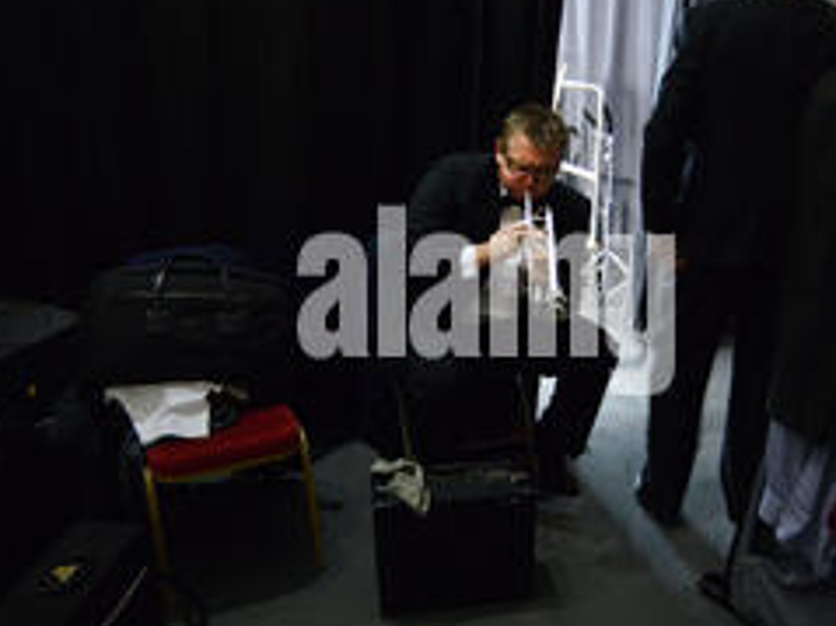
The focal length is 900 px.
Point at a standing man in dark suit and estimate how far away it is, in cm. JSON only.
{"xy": [729, 194], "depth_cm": 219.5}
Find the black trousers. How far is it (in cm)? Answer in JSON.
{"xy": [690, 382], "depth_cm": 240.4}
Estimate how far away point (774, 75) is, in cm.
210.5
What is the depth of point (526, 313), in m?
2.396
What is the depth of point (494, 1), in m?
2.695
